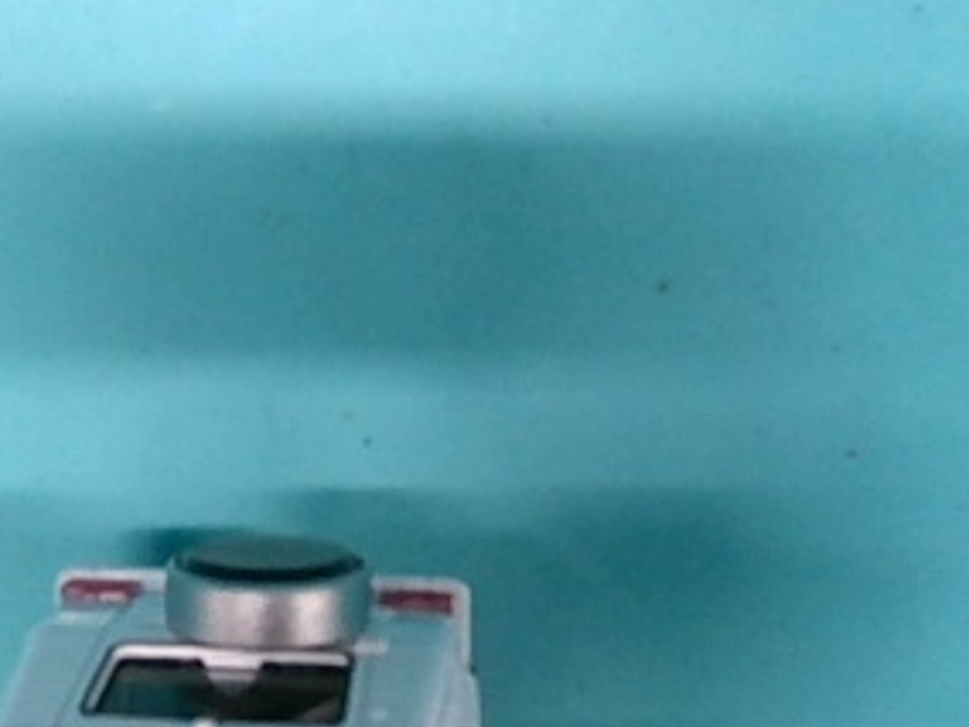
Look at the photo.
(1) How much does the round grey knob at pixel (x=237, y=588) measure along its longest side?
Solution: close to 22 mm
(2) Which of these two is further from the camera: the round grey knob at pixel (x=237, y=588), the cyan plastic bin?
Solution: The cyan plastic bin is the more distant one.
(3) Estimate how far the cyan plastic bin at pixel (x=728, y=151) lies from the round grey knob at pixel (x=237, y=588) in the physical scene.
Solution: 86 mm or so.
